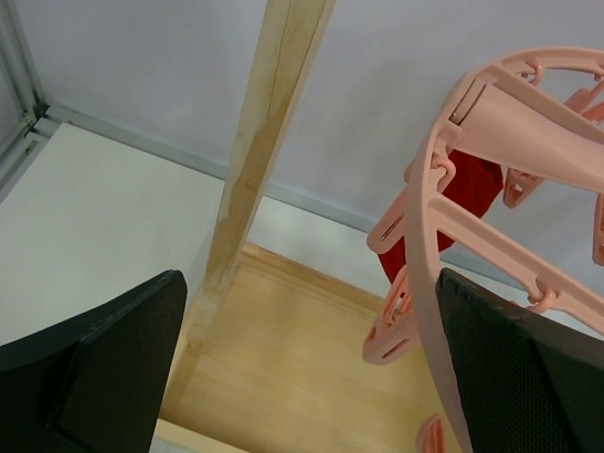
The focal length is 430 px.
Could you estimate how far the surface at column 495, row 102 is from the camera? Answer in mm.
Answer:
195 mm, roughly.
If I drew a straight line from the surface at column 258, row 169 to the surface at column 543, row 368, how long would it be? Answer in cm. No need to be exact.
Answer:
About 14 cm apart.
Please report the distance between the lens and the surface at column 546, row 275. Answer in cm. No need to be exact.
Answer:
Around 17 cm.
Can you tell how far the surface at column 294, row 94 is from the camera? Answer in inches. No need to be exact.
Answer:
6 in from the camera.
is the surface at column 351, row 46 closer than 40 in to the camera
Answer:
yes
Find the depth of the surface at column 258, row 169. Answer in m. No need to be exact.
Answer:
Depth: 0.19 m.
